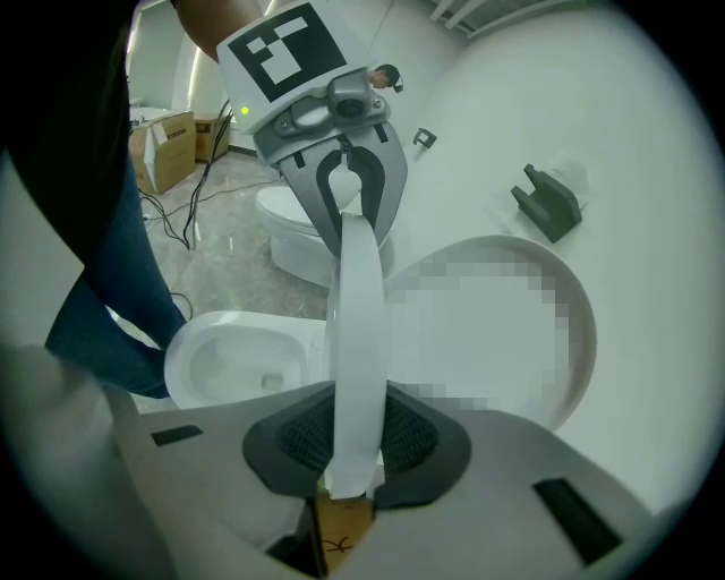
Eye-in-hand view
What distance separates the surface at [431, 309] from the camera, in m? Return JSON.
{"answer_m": 0.33}
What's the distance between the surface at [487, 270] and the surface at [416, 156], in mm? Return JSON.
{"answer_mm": 1404}
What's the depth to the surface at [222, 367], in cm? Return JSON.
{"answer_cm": 49}
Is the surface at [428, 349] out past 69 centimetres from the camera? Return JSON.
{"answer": false}
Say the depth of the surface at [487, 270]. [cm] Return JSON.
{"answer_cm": 25}
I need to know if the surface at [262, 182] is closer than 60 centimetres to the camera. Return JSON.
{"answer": false}
